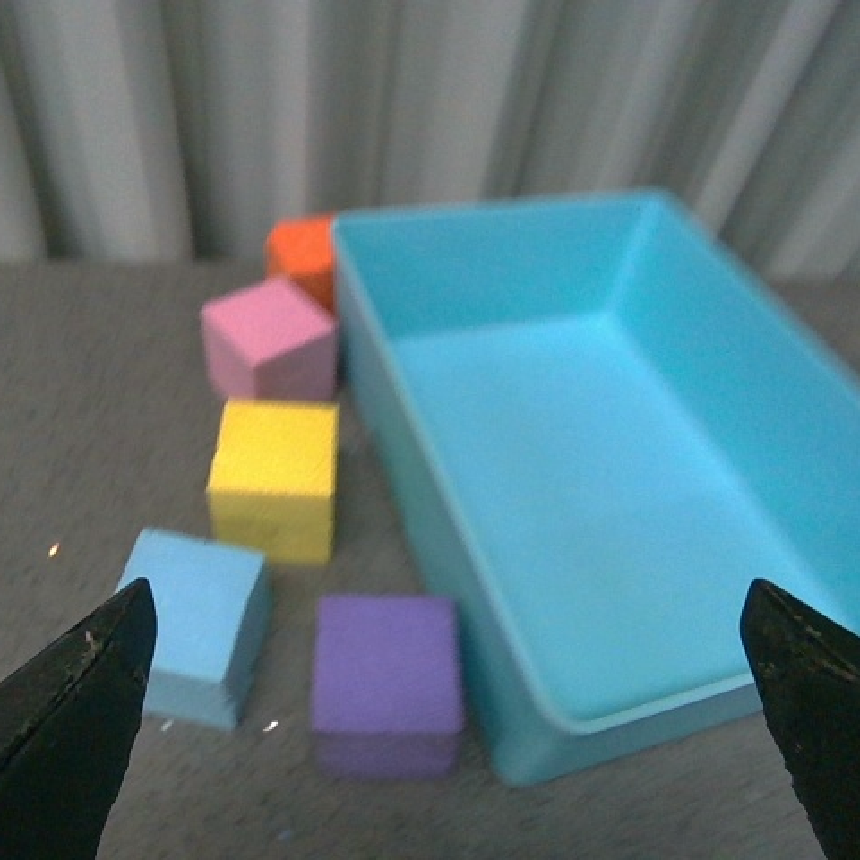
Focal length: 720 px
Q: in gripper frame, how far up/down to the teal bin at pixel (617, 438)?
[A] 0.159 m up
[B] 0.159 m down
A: [B] 0.159 m down
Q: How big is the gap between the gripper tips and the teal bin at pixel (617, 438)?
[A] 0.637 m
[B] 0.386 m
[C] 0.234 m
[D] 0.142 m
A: [B] 0.386 m
